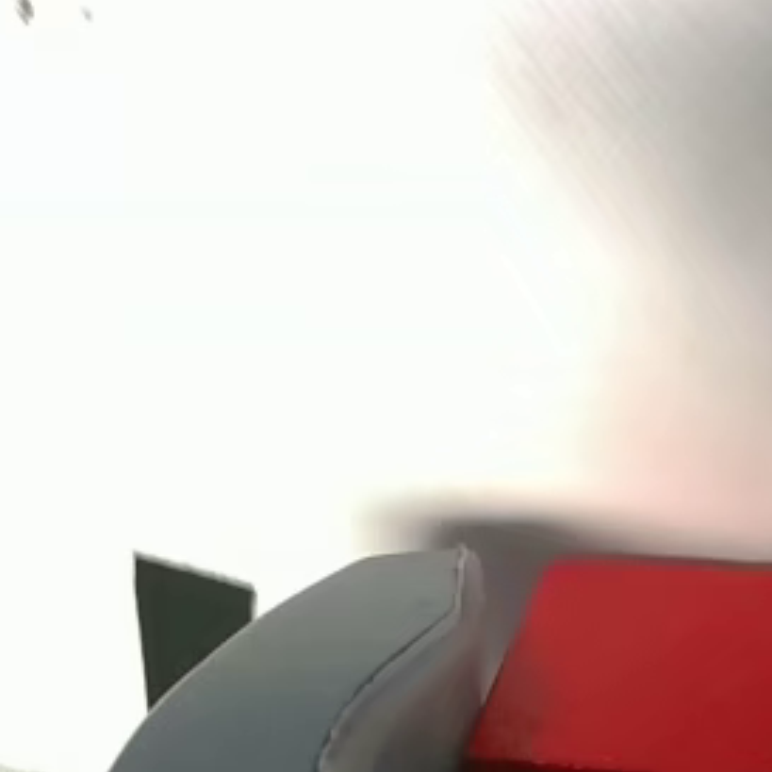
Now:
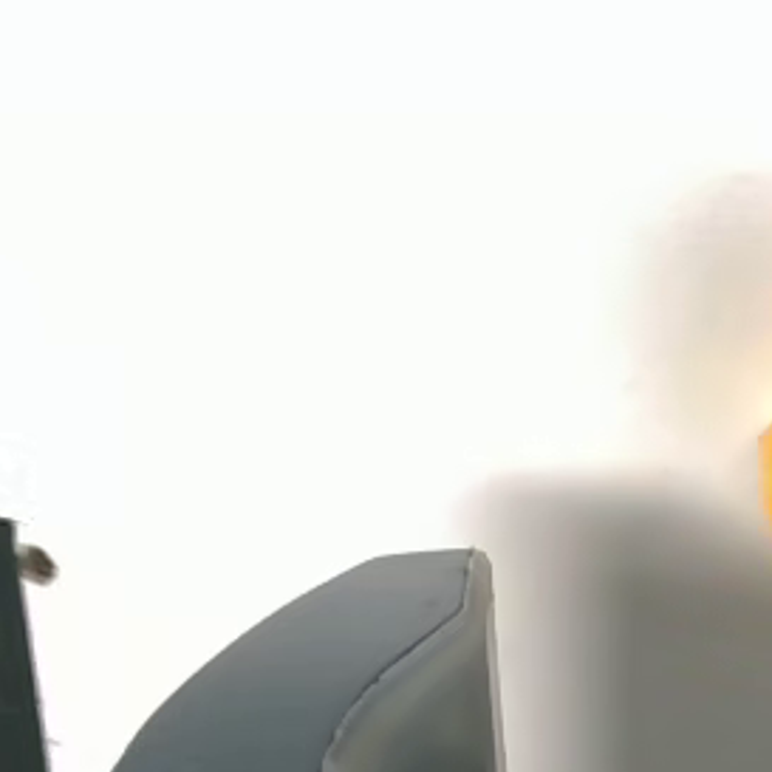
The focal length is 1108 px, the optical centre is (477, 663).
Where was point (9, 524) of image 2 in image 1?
[247, 591]
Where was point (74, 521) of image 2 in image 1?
hidden
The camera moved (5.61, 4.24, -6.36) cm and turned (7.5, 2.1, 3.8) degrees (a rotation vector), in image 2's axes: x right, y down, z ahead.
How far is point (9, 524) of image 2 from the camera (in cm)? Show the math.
In image 1: (247, 591)
Lens distortion: small
Without the rotation = (247, 591) rotated by (-7.5, -2.1, -3.8) degrees = (205, 753)
Parallax in y = 753 − 524 = 229 px
Pixels from centre = 753 − 663 = 90 px
Depth = (focal length × move down − pixels from centre × move ahead) / parallax = (1108 × 4.24 − 90 × (-6.36)) / 229 = (4697.92 − (-572.4)) / 229 = 5270.32 / 229 = 23.0 cm
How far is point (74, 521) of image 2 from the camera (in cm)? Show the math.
In image 1: hidden, so can't triangulate
Depth ≈ 22.6 cm
